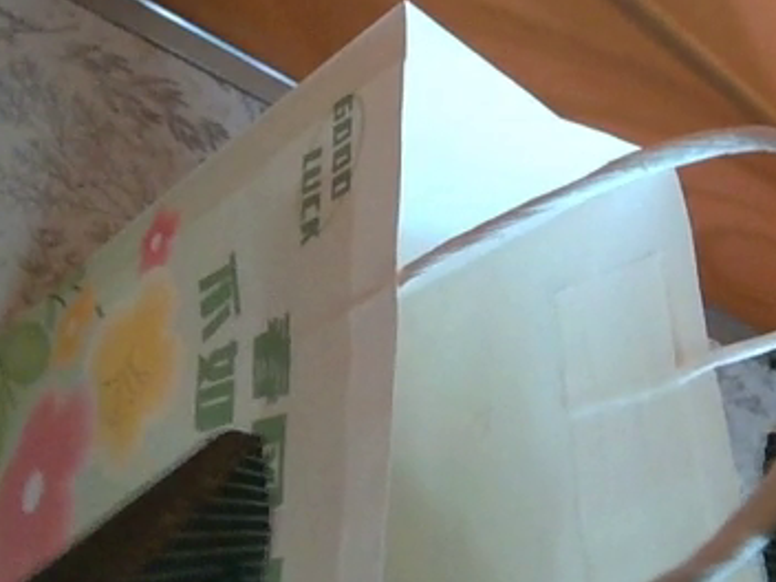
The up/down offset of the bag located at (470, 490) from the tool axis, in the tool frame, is 12.9 centimeters down.
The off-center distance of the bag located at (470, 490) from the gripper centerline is 1.2 centimeters left.
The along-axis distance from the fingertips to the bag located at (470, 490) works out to 12.0 centimeters.
